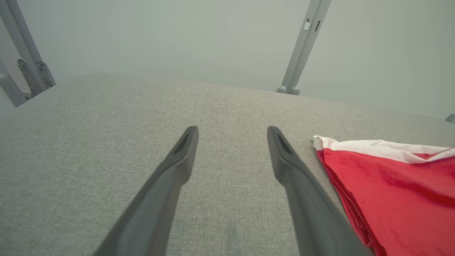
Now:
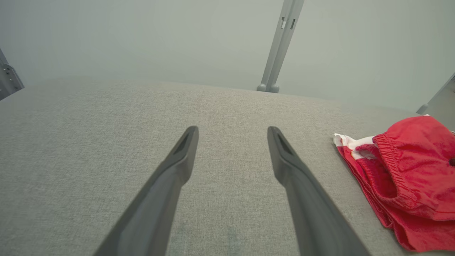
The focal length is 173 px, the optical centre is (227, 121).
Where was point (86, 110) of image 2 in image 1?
[121, 107]
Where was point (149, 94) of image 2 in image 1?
[178, 92]
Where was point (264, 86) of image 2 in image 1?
[284, 88]
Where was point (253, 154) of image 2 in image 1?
hidden
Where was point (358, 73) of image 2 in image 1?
[384, 77]
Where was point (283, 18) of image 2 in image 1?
[308, 20]
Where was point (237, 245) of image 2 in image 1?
[274, 246]
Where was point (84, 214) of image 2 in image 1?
[125, 207]
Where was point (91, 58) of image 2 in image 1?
[118, 57]
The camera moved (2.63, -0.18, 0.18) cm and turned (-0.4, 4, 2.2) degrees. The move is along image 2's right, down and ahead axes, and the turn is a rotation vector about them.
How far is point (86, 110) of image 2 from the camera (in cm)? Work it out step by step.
Match in image 1: (121, 107)
Lens distortion: too large to triangulate
Depth ≈ 25.0 cm
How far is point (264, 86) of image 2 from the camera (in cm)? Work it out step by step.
Match in image 1: (284, 88)
Lens distortion: small
Corrected for the turn = (284, 88) rotated by (0.4, -4, -2.2) degrees = (270, 86)
Disparity in x = 270 - 264 = 6 px, too small to triangulate
Depth ≈ 72.9 cm
